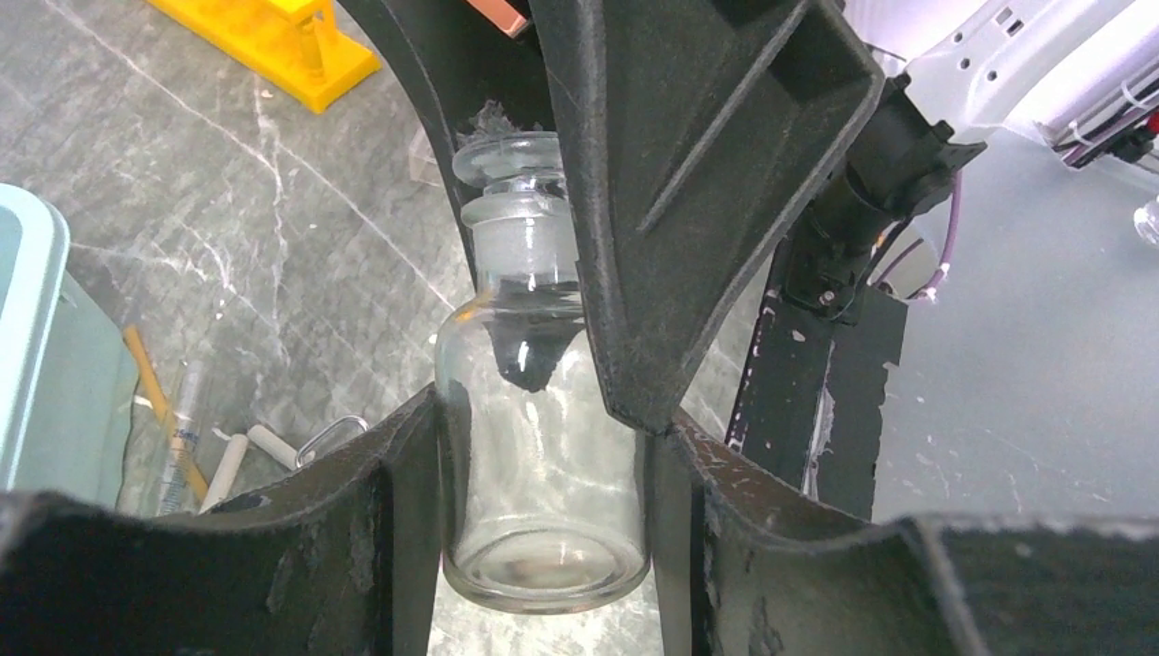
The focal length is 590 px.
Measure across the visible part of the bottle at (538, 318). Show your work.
Physical size ≈ 10.0 cm
Endpoints: (532, 132), (550, 613)
Size in the image = sqrt((550 - 532)^2 + (613 - 132)^2) = 481 px
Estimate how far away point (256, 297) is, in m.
0.41
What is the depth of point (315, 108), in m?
0.49
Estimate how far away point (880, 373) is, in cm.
47.8
